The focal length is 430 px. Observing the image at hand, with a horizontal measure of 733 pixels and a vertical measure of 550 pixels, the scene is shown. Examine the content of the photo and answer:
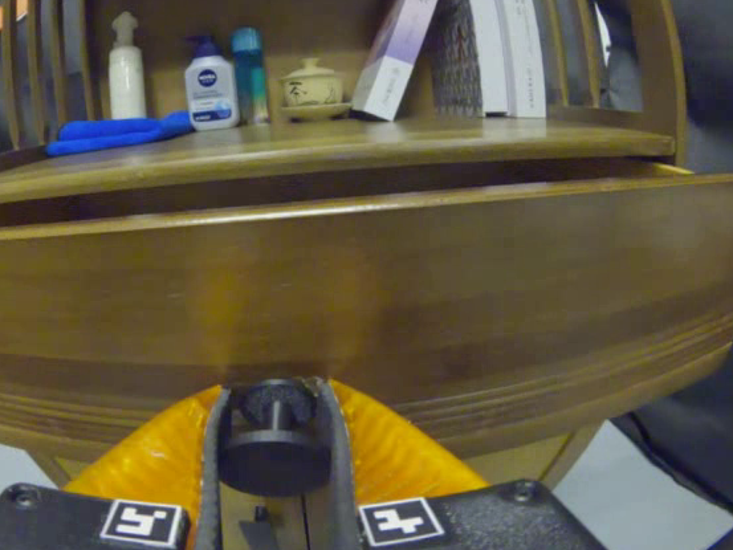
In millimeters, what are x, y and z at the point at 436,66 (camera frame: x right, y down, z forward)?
(99, -286, 463)

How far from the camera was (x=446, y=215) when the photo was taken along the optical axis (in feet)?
0.470

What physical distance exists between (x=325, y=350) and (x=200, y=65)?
1.453ft

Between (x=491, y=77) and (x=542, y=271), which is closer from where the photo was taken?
(x=542, y=271)

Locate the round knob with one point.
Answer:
[273,435]

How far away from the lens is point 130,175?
0.189 metres

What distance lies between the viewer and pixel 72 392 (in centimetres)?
15.7

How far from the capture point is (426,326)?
0.161 meters

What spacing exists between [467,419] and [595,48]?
339 millimetres

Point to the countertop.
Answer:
[297, 150]

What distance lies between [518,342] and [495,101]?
305 mm

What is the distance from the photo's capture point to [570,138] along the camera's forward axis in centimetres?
21.9

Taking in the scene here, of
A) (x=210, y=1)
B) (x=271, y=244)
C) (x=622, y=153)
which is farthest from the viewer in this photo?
(x=210, y=1)

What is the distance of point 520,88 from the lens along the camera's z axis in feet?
1.166

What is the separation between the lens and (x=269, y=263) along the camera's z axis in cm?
14.3

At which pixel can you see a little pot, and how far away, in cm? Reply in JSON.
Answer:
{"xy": [310, 86], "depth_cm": 41.6}

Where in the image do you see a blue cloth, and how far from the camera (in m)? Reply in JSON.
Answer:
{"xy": [118, 131], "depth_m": 0.353}

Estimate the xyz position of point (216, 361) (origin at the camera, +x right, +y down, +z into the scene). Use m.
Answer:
(-0.056, 0.040, 0.155)

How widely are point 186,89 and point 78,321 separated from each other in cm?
45.9

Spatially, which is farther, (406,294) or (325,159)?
(325,159)

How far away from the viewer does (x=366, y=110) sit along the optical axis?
1.185 feet
